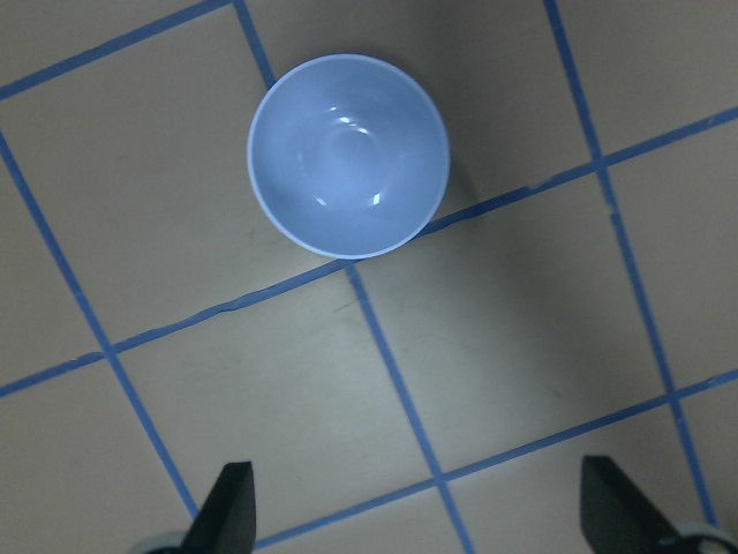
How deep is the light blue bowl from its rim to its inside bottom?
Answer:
6.3 cm
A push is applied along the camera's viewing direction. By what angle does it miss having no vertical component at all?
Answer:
79 degrees
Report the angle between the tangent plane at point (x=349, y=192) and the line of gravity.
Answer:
84 degrees
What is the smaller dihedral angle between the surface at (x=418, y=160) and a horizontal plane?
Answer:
62 degrees
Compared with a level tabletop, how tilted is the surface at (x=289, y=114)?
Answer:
63 degrees
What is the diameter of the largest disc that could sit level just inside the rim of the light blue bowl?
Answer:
14.4 cm
